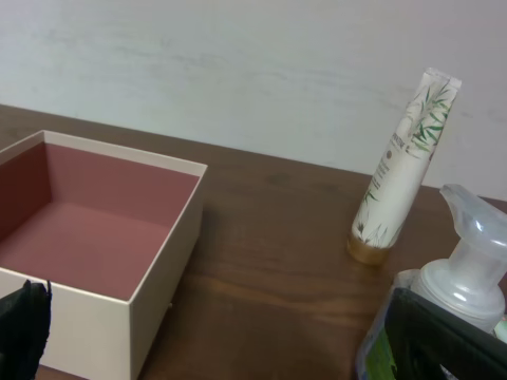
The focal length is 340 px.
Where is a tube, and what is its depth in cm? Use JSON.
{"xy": [390, 195], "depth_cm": 33.5}
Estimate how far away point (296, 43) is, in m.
0.511
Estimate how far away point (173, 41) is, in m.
0.545
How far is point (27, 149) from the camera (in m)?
0.351
